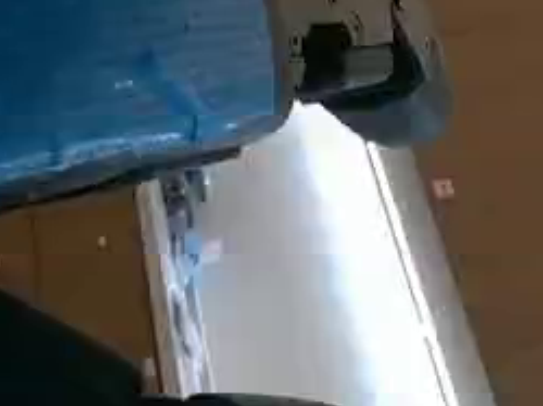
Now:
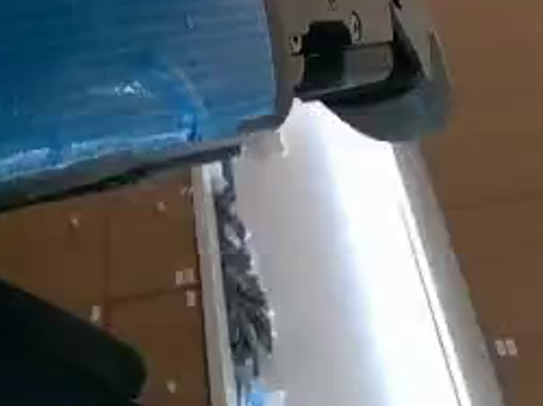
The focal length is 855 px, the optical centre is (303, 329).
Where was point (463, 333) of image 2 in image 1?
[402, 181]
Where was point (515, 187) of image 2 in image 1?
[453, 21]
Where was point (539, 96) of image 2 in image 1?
out of view
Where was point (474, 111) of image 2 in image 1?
out of view
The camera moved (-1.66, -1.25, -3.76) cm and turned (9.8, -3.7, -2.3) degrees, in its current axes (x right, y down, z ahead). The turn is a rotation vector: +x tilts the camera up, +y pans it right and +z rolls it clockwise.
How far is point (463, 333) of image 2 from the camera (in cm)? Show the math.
In image 1: (402, 181)
Lens distortion: small
Corrected for the turn = (402, 181) rotated by (-9.8, 3.7, 2.3) degrees = (460, 333)
Disparity in x = 460 − 463 = -3 px, too small to triangulate
Estimated depth ≈ 224.4 cm
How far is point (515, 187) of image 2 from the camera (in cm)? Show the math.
In image 1: (453, 21)
Lens distortion: small
Corrected for the turn = (453, 21) rotated by (-9.8, 3.7, 2.3) degrees = (512, 182)
Disparity in y = 182 − 187 = -5 px, too small to triangulate
Estimated depth ≈ 249.3 cm
